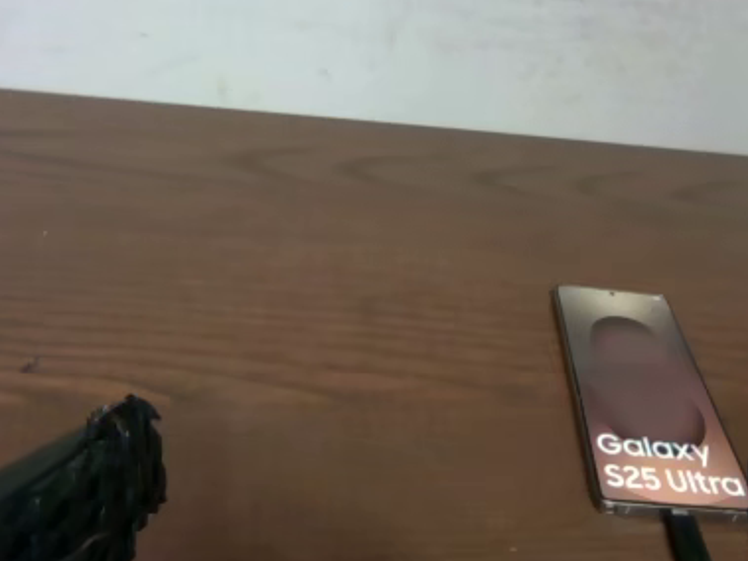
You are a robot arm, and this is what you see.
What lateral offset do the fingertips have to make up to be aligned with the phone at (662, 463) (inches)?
Right by 3.8 inches.
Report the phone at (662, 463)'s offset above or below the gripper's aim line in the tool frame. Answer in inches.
Down by 6.4 inches.
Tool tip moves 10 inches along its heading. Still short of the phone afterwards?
No.
